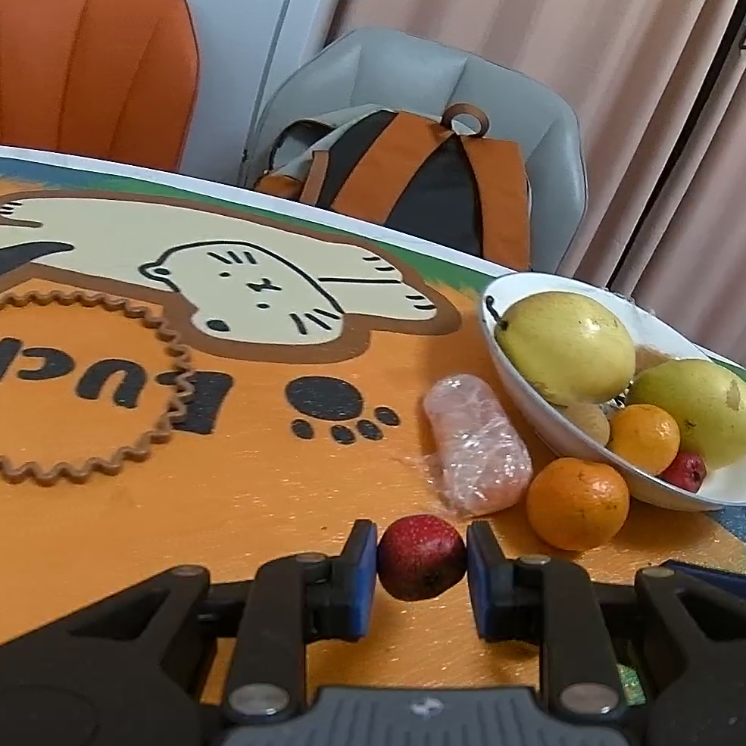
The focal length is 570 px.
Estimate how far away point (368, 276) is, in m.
0.370
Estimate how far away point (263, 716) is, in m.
0.056
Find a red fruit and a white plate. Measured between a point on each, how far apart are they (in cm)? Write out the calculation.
Red fruit: pixel (419, 557), depth: about 13.3 cm
White plate: pixel (739, 485), depth: about 27.8 cm
Gap across the image: about 17.8 cm
Depth gap = 27.8 - 13.3 = 14.5 cm
Straight-line distance = sqrt(gap across the image^2 + depth gap^2) = sqrt(17.8^2 + 14.5^2) = 23.0 cm
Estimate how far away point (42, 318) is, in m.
0.227
